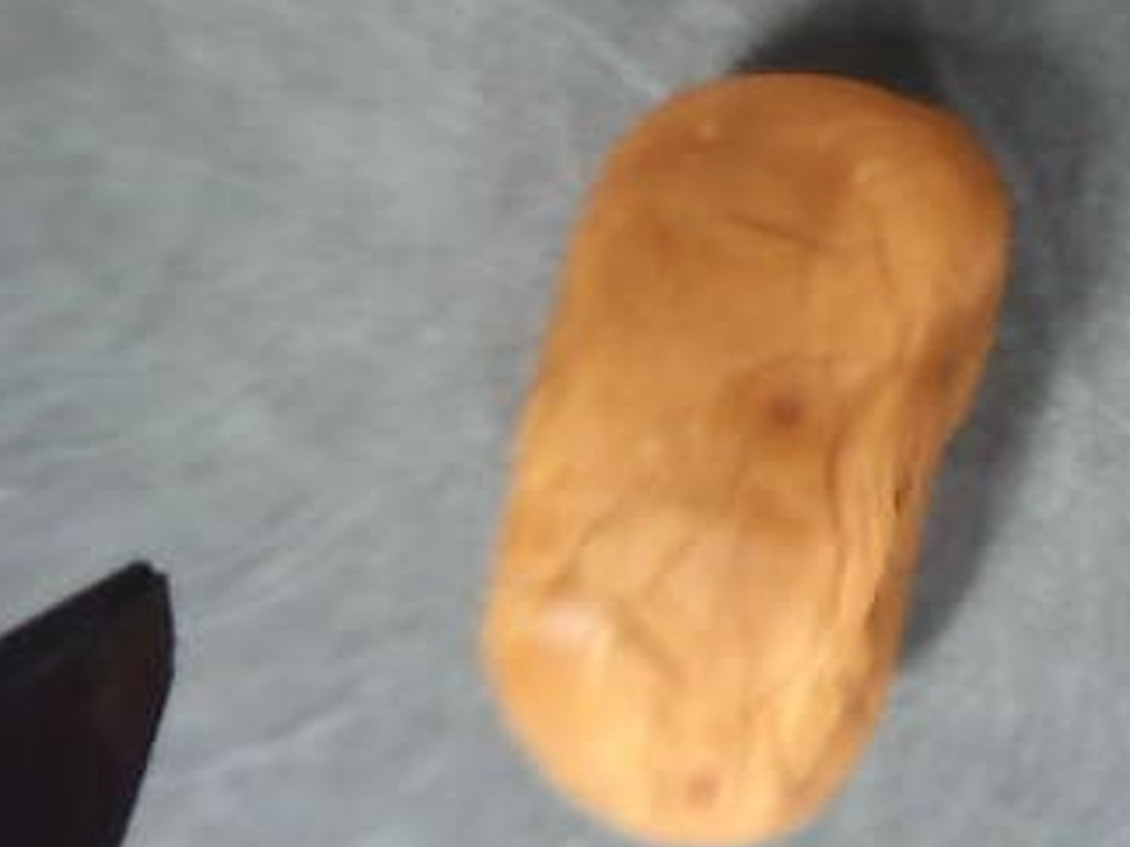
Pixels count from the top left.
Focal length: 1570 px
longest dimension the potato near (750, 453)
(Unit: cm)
8.6
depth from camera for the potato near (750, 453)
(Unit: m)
0.163
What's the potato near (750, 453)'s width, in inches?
1.8
